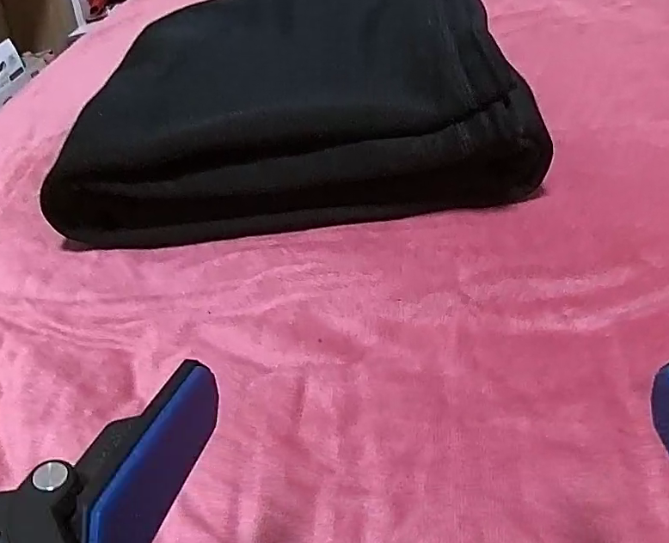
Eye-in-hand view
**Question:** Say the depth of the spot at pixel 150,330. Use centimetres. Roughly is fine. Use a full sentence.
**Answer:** Relative to the camera, the spot at pixel 150,330 sits at a depth of 25 cm.

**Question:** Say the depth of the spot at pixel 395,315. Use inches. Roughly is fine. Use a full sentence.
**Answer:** The camera sees the spot at pixel 395,315 at a depth of 9 in.

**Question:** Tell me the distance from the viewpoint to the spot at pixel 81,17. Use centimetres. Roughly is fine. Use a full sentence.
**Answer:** Looking through the camera, the spot at pixel 81,17 is about 155 cm away.

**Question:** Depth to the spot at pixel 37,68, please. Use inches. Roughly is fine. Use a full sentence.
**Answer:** The range from the camera to the spot at pixel 37,68 is 65 in.

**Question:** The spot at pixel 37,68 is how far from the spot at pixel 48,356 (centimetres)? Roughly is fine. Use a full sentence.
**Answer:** The real-world distance between the spot at pixel 48,356 and the spot at pixel 37,68 is approximately 188 cm.

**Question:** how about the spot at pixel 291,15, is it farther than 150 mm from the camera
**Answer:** yes

